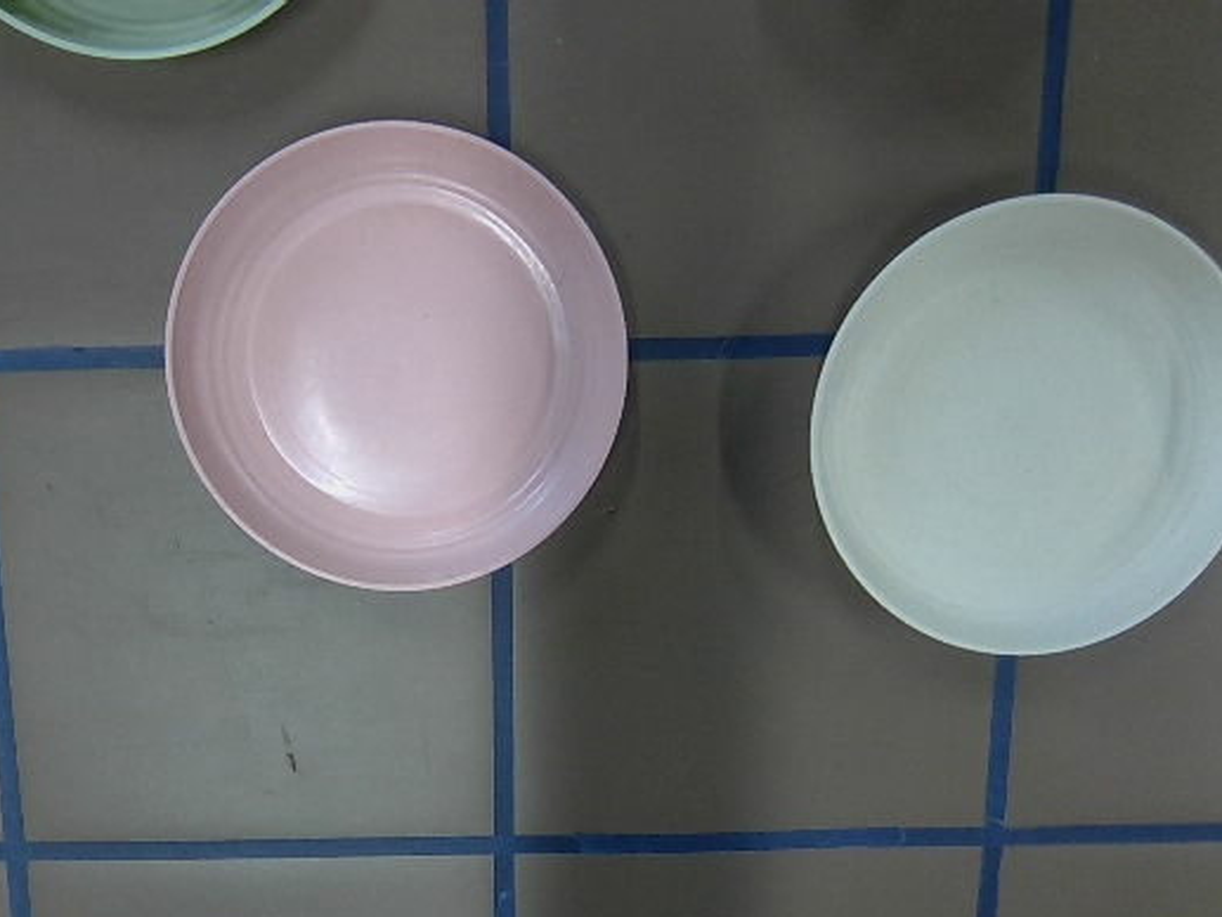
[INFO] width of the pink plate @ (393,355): 8.1 inches.
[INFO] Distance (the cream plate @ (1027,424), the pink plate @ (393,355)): 11.3 inches.
